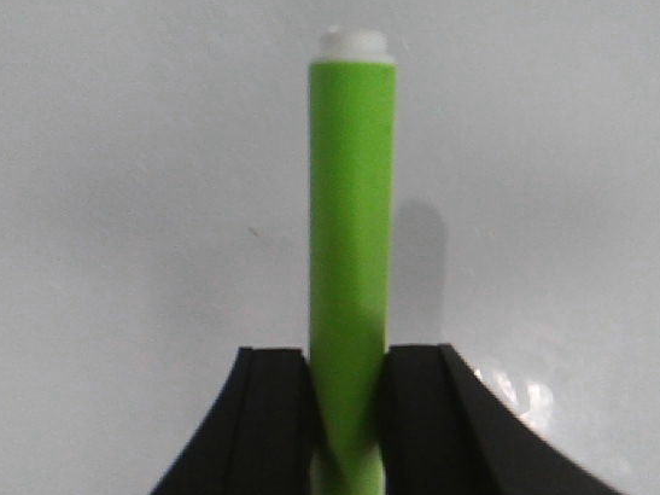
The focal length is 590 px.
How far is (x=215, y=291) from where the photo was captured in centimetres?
16.8

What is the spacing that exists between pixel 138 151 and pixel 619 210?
0.129 metres

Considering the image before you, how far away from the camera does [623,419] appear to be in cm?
16.2

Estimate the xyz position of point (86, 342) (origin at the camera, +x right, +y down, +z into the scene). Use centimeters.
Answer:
(-7.0, 2.7, 17.5)

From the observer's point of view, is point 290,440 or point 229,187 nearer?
point 290,440

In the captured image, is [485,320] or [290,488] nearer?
[290,488]

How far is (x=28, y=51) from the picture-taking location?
162 millimetres

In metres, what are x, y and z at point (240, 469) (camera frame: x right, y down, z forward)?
(-0.012, 0.029, 0.078)

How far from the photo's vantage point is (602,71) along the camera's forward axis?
148 mm

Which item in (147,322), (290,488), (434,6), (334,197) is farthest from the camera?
(147,322)

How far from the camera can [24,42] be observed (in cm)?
16.2

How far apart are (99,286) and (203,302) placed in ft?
0.099

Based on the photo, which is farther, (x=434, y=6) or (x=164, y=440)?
(x=164, y=440)

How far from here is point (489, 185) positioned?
0.156m

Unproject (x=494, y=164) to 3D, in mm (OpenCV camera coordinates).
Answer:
(43, -22, 155)

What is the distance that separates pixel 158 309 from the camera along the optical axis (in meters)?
0.171

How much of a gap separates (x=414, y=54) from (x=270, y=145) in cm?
4.4

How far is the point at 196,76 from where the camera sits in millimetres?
159

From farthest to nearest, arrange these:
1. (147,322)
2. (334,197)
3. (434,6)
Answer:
1. (147,322)
2. (434,6)
3. (334,197)

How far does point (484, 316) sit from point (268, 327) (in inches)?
2.35

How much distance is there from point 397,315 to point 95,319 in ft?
0.284

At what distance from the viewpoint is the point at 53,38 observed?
0.161 m

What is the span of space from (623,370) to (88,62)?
0.165 metres
